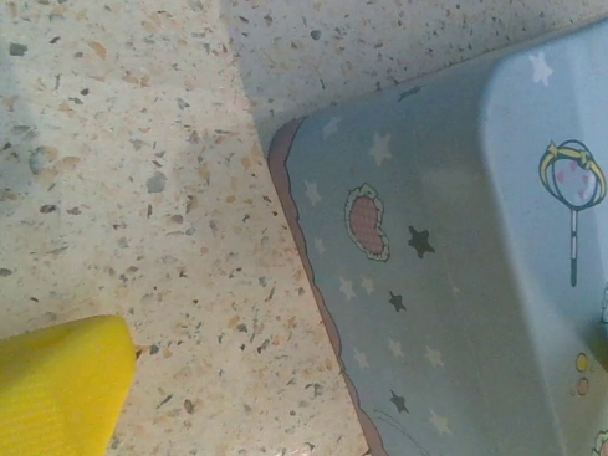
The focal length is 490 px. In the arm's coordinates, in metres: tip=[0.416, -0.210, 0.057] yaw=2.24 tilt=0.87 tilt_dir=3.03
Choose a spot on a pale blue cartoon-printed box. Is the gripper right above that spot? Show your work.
Pale blue cartoon-printed box: pixel (551, 190)
Going straight down, the gripper lands at: (260, 308)
Offset right in the image ≈ 0.016 m
Offset up in the image ≈ 0.028 m
Image right, in the arm's axes = (cos(yaw), sin(yaw)) = (cos(2.24), sin(2.24)) = (-0.620, 0.784)
Image up, in the arm's axes = (-sin(yaw), cos(yaw)) = (-0.784, -0.620)
Move = offset right × image right + offset up × image up = 0.016 × (-0.620, 0.784) + 0.028 × (-0.784, -0.620) = (-0.032, -0.005) m
Target = tip + move = (0.416, -0.210) + (-0.032, -0.005) = (0.384, -0.215) m
Length of the move = √((-0.032)² + (-0.005)²) = 0.032 m
Lined up (within 0.02 m)? 0.032 ≥ 0.02, so no
